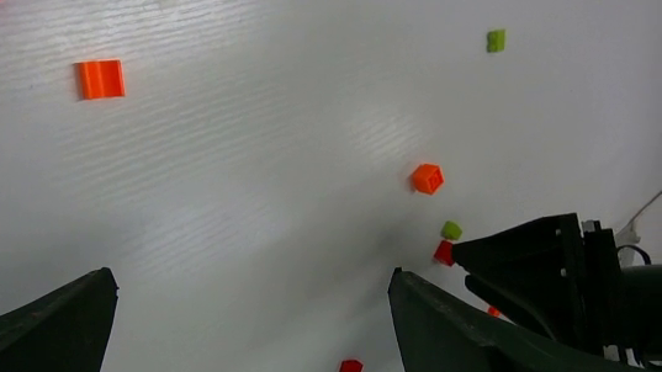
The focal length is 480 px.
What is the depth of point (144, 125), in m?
0.230
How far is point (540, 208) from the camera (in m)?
0.489
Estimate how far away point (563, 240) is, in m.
0.295
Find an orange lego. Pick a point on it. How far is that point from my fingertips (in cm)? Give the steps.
Where the fingertips would meet: at (250, 282), depth ≈ 14.9 cm
Orange lego: at (101, 79), depth ≈ 20.9 cm
Ahead = object depth - fingertip depth = 20.9 - 14.9 = 6.0 cm
Right of the fingertips ≈ -6.7 cm
Down from the fingertips ≈ -8.1 cm
Distance = √(ahead² + right² + down²) = √(6.0² + (-6.7)² + (-8.1)²) = 12.1 cm
